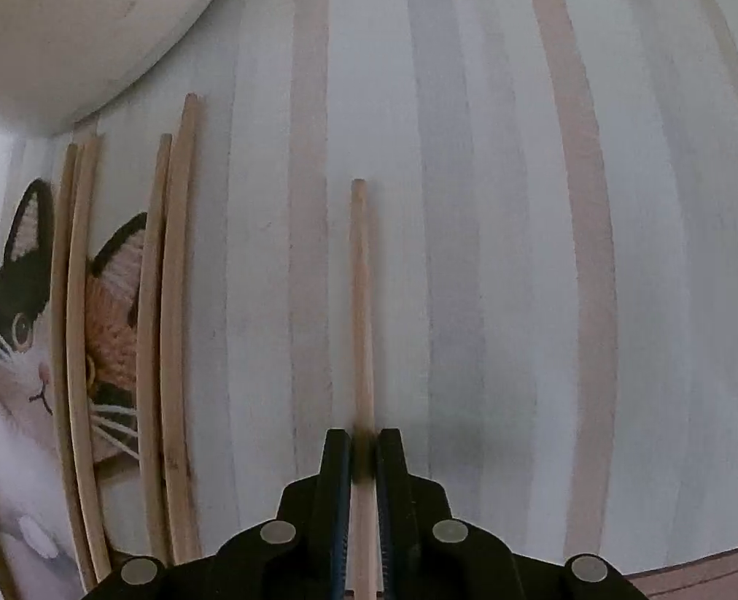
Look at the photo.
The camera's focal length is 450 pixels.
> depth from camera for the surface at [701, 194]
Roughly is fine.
About 5 inches.
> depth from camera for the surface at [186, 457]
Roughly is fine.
About 5 inches.
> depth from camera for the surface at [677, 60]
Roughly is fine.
About 5 inches.
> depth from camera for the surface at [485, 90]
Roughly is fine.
About 5 inches.
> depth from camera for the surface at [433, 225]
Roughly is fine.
About 5 inches.
